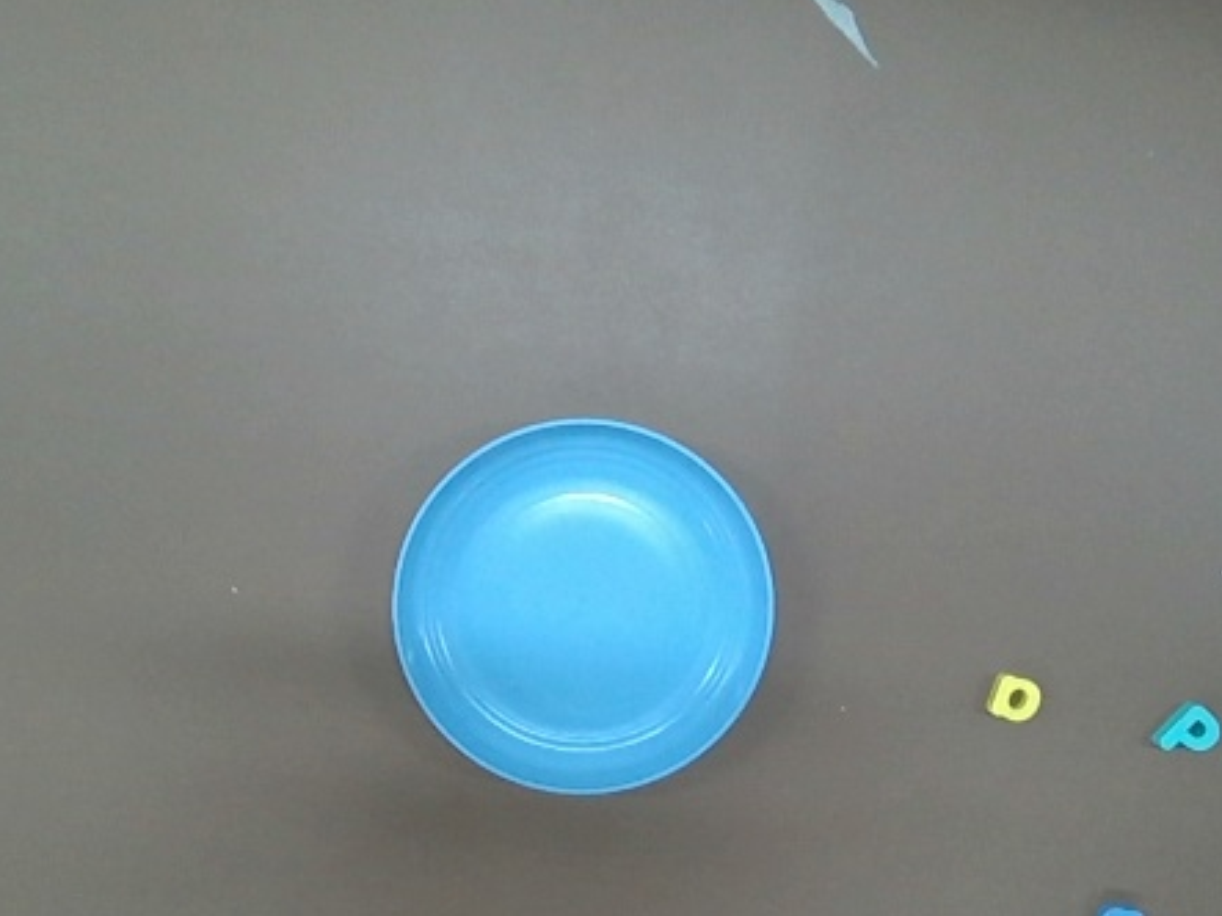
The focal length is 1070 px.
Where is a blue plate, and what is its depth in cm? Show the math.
Location: (583, 605)
Edges: (450, 473), (715, 739)
Apparent size = √((715 − 450)² + (739 − 473)²) = 375 px
Real size ≈ 19.6 cm
Distance = focal length × real size ÷ apparent size = 1070 × 19.6 ÷ 375 = 55.9 cm
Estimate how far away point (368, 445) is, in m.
0.56
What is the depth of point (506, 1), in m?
0.53
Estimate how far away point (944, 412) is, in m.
0.56
